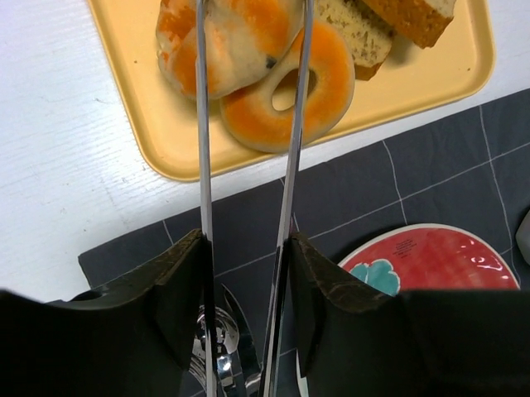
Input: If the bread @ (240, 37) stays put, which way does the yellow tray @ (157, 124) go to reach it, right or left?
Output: right
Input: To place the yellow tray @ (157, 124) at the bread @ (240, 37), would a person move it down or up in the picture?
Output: up
